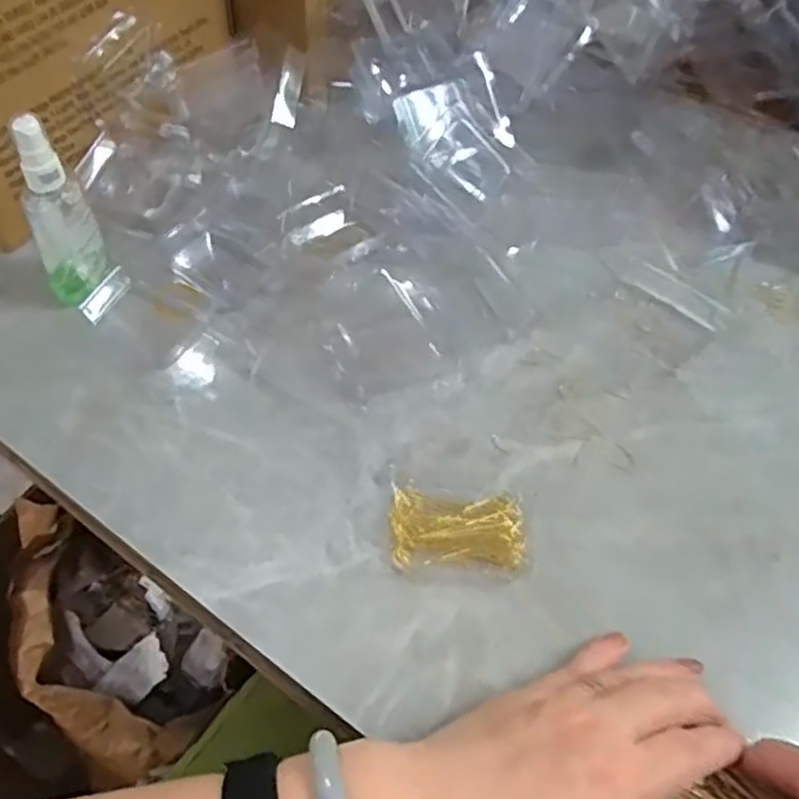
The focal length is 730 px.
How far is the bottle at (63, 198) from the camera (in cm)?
47.4
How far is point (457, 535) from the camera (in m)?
0.384
